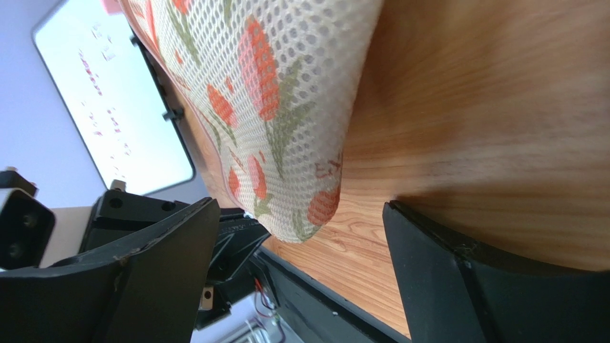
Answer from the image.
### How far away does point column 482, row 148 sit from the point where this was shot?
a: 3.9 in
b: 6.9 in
a

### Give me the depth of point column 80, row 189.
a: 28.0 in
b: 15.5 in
a

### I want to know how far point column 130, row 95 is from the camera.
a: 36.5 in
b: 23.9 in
b

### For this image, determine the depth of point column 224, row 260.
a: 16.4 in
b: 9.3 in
b

